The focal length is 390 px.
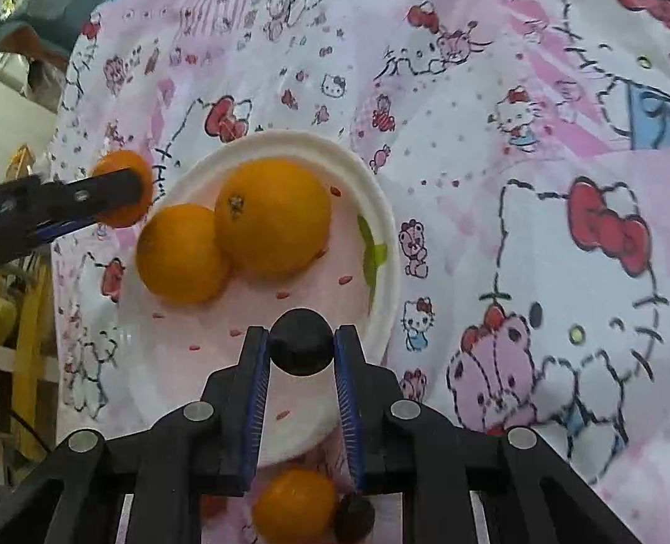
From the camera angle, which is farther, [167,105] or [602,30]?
[167,105]

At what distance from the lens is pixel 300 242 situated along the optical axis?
0.619ft

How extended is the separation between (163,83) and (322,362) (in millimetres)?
329

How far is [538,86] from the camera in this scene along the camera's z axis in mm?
159

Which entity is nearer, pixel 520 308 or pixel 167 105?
pixel 520 308

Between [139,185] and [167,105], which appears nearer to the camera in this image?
[139,185]

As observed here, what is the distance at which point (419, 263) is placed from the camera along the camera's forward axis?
18.0cm

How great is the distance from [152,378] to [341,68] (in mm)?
238

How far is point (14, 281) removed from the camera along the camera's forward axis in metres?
1.601

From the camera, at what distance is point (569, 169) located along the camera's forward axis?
14.4 centimetres

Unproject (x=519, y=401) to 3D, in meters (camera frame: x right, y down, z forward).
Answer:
(0.072, 0.051, 0.132)

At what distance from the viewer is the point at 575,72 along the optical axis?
152 mm

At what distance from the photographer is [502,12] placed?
0.599 ft

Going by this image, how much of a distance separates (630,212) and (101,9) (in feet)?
1.793

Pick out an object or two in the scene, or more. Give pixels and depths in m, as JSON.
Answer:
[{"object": "larger orange", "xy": [272, 218], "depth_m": 0.180}, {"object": "small dark round fruit", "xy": [301, 340], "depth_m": 0.121}, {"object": "pink cartoon tablecloth", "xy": [597, 137], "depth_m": 0.141}]

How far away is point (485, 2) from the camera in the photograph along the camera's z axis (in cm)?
19.1

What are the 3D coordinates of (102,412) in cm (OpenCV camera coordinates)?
(-17.6, 11.3, 24.4)

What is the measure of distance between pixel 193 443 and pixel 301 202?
136mm
